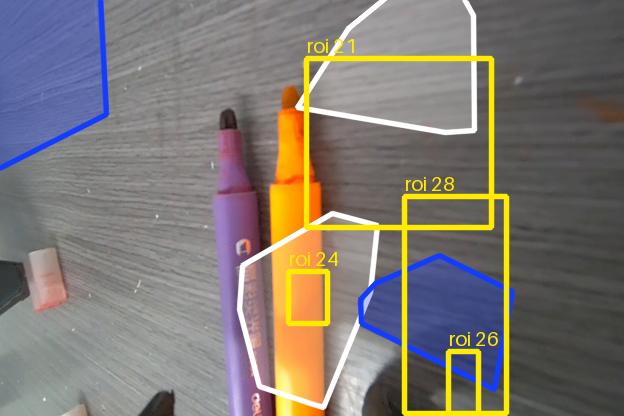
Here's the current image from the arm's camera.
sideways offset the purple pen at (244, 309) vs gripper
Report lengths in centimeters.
0.8 cm left
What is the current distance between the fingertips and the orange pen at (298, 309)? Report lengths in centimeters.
2.6 cm
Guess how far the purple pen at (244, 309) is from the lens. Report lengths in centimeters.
11.1 cm
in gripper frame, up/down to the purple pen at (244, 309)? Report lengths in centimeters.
1.1 cm up
